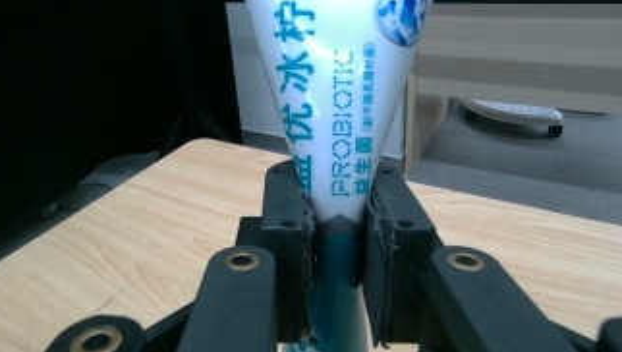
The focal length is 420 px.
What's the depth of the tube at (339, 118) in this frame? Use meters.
That's 0.08 m.
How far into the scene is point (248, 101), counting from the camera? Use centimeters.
Depth: 174 cm.
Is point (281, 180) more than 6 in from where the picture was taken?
no
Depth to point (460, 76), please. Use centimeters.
I'd estimate 134 cm.
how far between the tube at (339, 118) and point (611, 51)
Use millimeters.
I'd say 1348 mm.
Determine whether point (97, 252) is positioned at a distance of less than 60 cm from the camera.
yes
